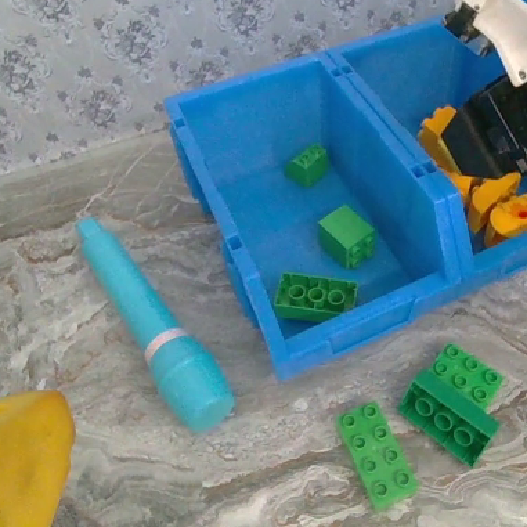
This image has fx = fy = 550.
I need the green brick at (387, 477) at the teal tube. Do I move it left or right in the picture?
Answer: left
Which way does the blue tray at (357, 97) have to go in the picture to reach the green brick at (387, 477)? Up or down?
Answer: down
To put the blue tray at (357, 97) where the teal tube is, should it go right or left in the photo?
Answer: left
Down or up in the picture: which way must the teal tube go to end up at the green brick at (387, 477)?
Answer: down
